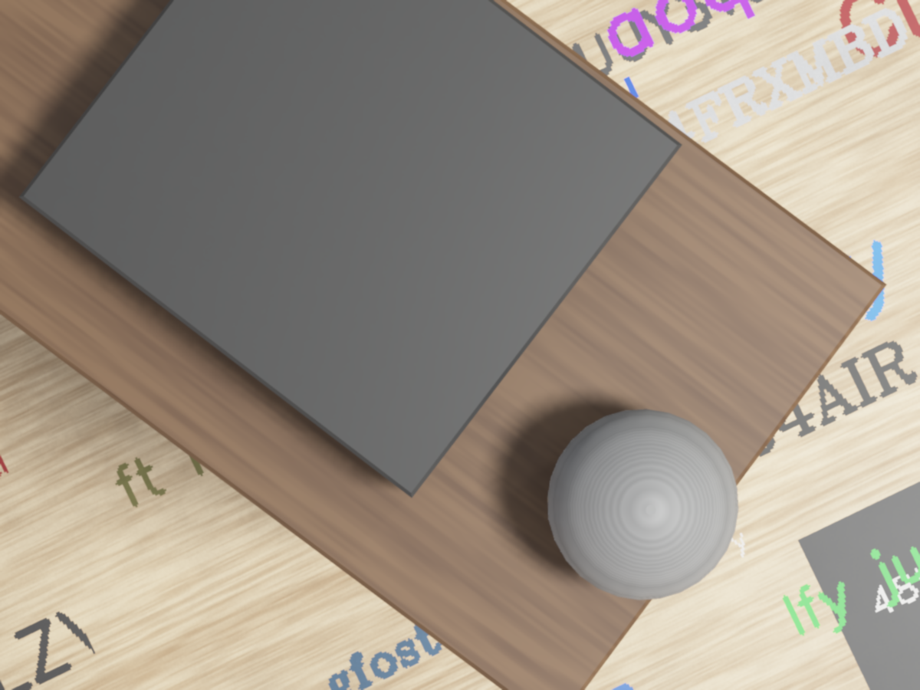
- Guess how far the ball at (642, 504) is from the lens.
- ~457 mm
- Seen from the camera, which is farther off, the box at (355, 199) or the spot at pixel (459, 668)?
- the spot at pixel (459, 668)
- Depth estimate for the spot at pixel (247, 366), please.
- ~471 mm
